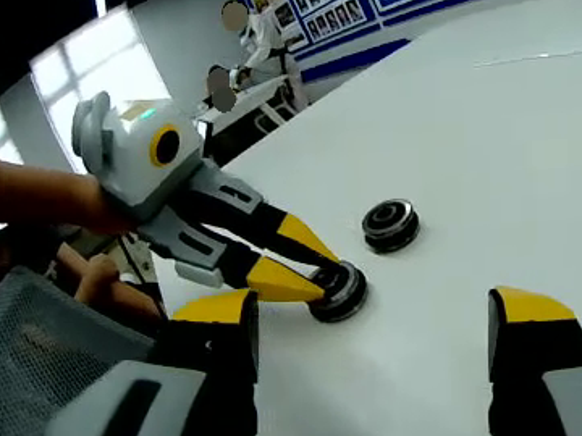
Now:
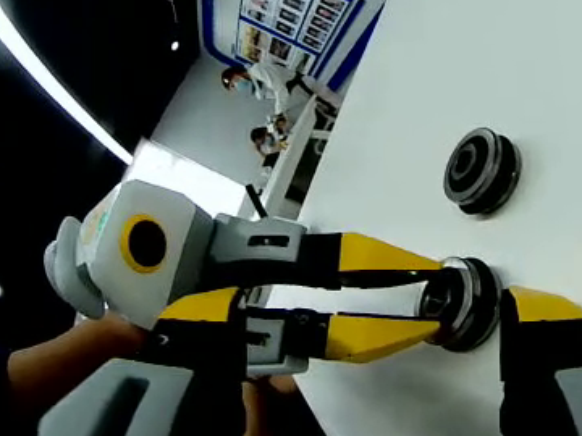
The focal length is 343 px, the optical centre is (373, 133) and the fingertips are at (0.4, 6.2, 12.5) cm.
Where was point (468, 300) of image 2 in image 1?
[347, 288]
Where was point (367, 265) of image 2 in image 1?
[295, 238]
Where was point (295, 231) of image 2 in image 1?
[256, 197]
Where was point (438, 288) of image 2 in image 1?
[330, 273]
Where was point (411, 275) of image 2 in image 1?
[317, 257]
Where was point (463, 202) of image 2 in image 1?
[369, 235]
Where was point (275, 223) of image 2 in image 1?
[243, 185]
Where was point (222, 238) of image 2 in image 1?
[202, 174]
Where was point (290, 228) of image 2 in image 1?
[253, 193]
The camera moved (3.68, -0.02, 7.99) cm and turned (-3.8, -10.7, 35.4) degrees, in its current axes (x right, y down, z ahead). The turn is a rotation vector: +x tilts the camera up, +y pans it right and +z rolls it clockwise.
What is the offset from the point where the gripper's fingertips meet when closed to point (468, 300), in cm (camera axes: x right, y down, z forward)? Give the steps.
Same point in image 1: (347, 288)
Lens distortion: noticeable, but triangulation still works here
With the camera's turn undone = (347, 288) rotated by (3.8, 10.7, -35.4) degrees = (495, 234)
Disparity in y = 234 - 300 = -66 px
Pixels from centre = 234 - 133 = 101 px
Depth = (focal length * move down - pixels from centre * move ahead) / disparity = (343 * (-0.02) - 101 * 7.99) / (-66) = (-6.86 - 806.99) / (-66) = -813.85 / (-66) = 12.3 cm
Right of the camera ≈ 3.8 cm
Down from the camera ≈ 6.7 cm
Offset = (right, down, depth) - fingertips = (3.8, 6.7, 12.3) - (0.4, 6.2, 12.5) = (3.4, 0.5, -0.2) cm
Between the fingers? maybe
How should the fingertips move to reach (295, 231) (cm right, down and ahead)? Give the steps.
Same point in image 1: (256, 197)
Lens distortion: small
With the camera's turn undone = (256, 197) rotated by (3.8, 10.7, -35.4) degrees = (370, 208)
Disparity in x = 370 - 295 = 75 px
Pixels from centre = 370 - 373 = -3 px
Depth = (focal length * move right - pixels from centre * move ahead) / disparity = (343 * 3.68 - (-3) * 7.99) / 75 = (1262.24 - (-23.97)) / 75 = 1286.21 / 75 = 17.1 cm
Right of the camera ≈ -4.1 cm
Down from the camera ≈ 5.1 cm
Offset = (right, down, depth) - fingertips = (-4.1, 5.1, 17.1) - (0.4, 6.2, 12.5) = (-4.5, -1.1, 4.6) cm
Between the fingers? no
